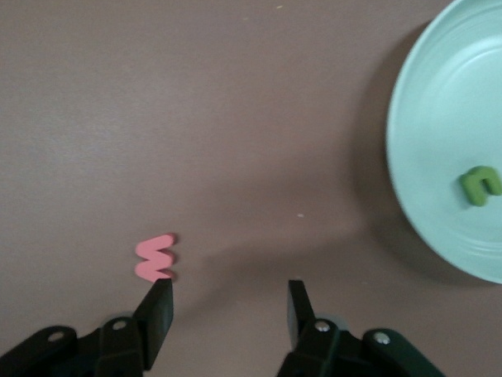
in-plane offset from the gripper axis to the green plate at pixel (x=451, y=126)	Right by 15 cm, up by 9 cm
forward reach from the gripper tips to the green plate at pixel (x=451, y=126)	6 cm
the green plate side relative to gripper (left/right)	Right
